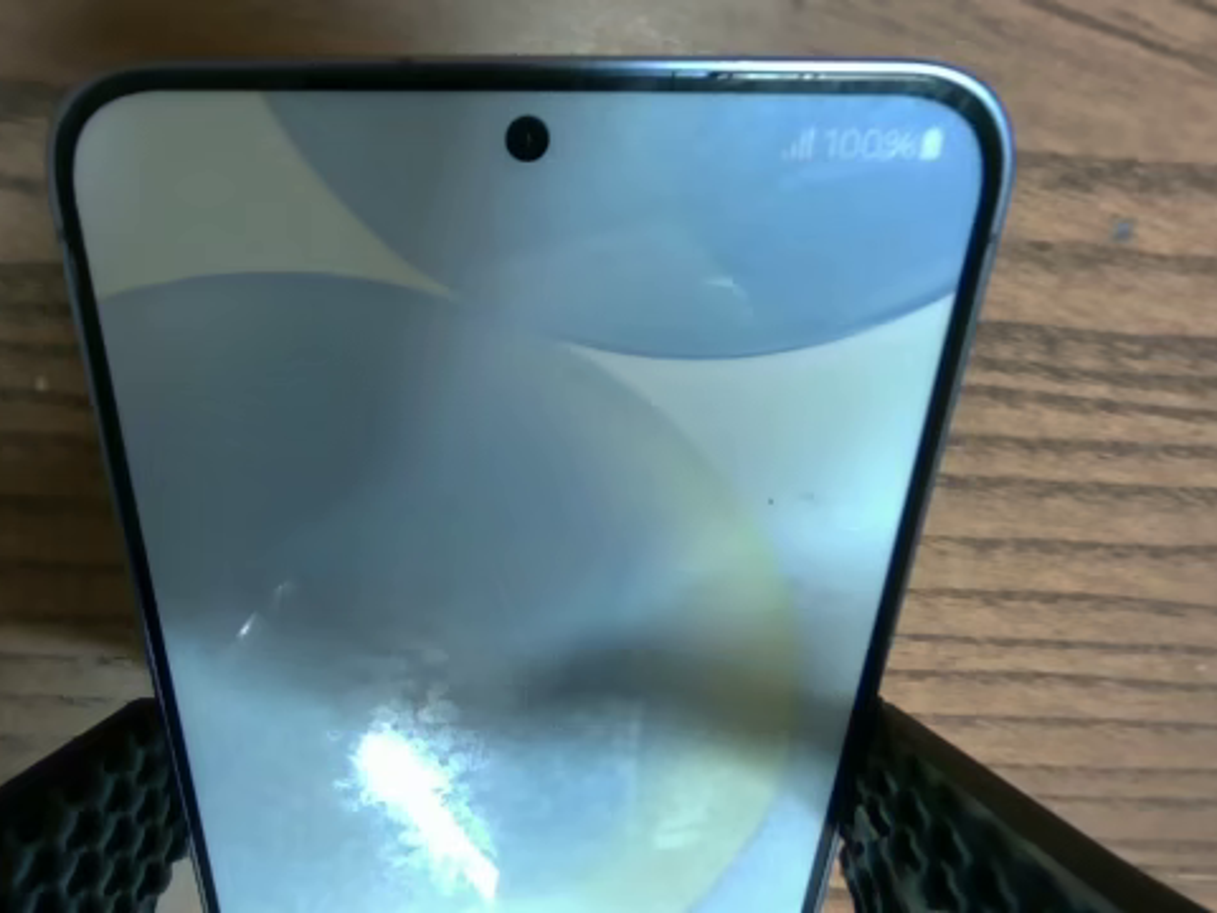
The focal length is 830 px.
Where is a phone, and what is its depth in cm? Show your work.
Location: (515, 457)
Edge pixels: (115, 485), (929, 485)
Size in pixels = 929 − 115 = 814 px
True size ≈ 7.3 cm
Distance from the camera = focal length × true size / size in pixels = 830 × 7.3 / 814 = 7.4 cm
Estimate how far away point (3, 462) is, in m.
0.094
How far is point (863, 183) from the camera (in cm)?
6.2
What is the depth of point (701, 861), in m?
0.091
